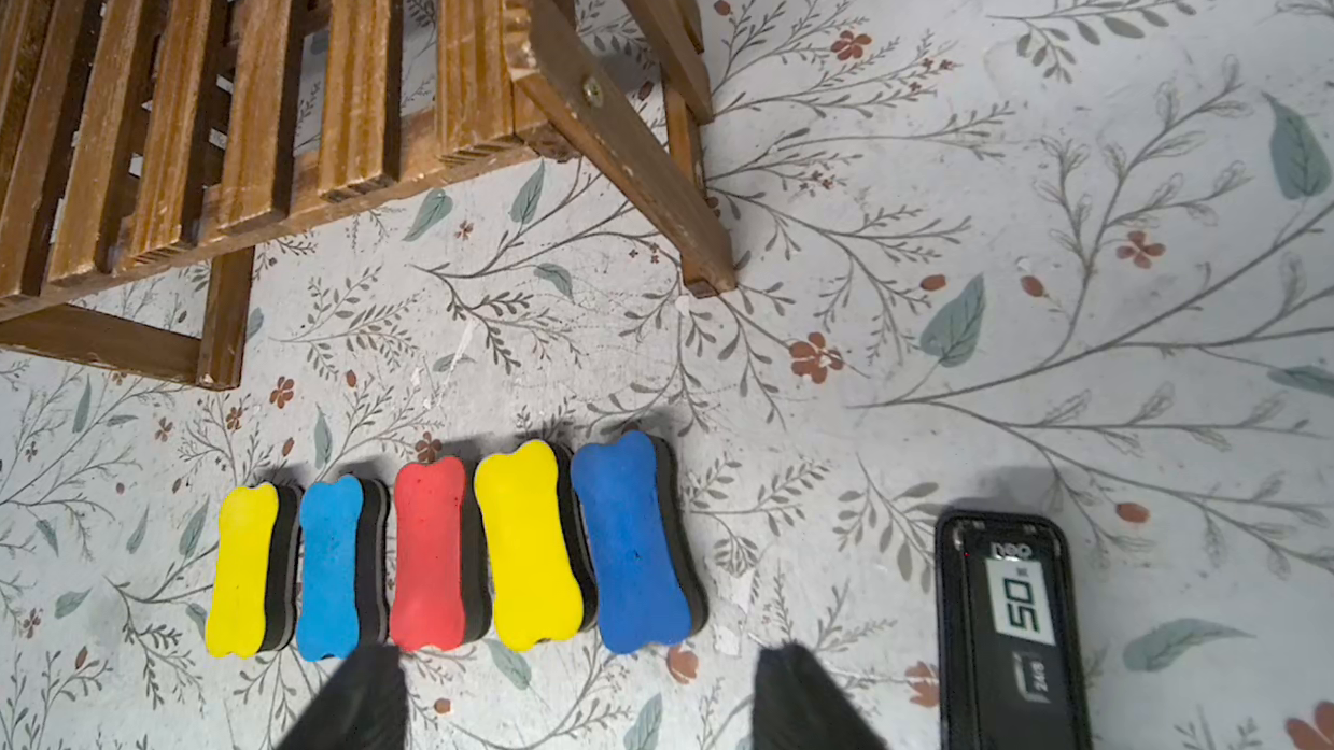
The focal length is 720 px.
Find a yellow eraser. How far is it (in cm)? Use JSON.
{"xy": [527, 511], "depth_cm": 29.2}
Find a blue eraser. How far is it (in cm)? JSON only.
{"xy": [656, 610], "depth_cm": 25.7}
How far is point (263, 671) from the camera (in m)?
0.350
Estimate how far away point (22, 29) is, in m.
0.324
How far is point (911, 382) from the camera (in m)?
0.264
